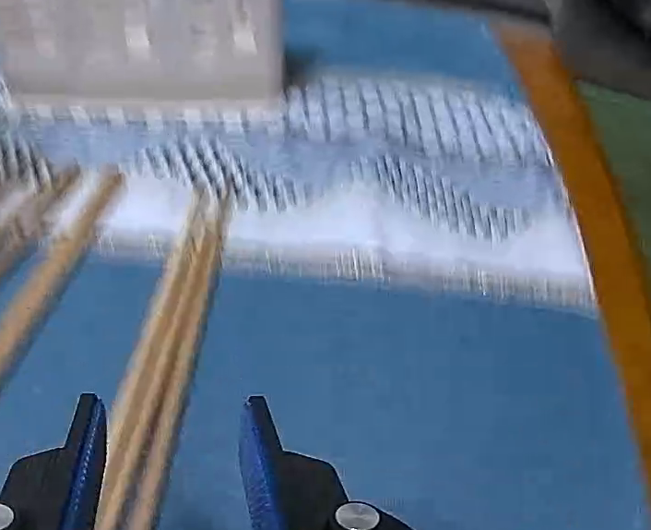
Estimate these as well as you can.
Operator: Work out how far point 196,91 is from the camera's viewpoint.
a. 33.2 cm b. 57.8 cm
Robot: a.
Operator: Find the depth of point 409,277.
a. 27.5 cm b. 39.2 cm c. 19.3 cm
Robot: a.
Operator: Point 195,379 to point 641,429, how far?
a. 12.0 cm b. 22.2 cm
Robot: b.
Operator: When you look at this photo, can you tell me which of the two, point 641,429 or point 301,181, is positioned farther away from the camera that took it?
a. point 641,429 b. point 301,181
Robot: b.
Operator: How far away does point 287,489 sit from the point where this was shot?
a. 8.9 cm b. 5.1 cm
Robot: a.
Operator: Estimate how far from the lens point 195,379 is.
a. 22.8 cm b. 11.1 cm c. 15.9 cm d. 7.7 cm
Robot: a.
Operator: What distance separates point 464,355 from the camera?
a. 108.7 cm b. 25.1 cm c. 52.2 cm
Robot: b.
